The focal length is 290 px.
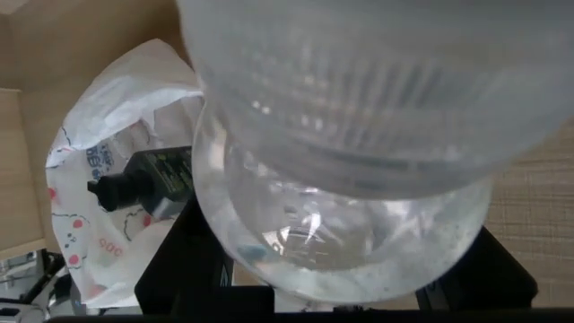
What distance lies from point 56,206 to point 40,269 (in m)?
1.870

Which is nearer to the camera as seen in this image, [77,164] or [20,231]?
[77,164]

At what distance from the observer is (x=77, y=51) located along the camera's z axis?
48.6 cm

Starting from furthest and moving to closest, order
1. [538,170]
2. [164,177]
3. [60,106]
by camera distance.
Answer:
[60,106]
[164,177]
[538,170]

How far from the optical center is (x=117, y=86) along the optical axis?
0.979 ft

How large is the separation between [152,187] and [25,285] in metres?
2.136

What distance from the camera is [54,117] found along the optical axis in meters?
0.534

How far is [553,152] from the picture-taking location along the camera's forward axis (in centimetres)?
20.7

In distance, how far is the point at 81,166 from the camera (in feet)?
1.344

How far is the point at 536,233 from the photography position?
0.215 meters

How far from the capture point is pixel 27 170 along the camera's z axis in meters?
0.584

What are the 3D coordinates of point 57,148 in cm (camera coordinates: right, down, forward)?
(-27.9, -1.5, 35.9)

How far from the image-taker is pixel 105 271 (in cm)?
37.1

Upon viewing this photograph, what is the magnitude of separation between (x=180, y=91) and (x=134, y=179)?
0.287 ft

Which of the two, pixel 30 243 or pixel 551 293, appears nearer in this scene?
pixel 551 293

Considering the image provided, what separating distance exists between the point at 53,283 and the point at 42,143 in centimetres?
154.6

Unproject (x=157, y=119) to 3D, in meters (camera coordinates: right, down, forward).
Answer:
(-0.168, -0.054, 0.387)

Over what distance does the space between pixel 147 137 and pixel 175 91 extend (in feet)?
0.542

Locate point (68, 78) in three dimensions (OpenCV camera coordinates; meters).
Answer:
(-0.372, -0.141, 0.502)

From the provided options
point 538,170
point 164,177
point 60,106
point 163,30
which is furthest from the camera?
point 60,106

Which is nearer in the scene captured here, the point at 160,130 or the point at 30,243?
the point at 160,130

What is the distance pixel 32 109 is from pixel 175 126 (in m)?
0.408

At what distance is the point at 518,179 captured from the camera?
218 millimetres
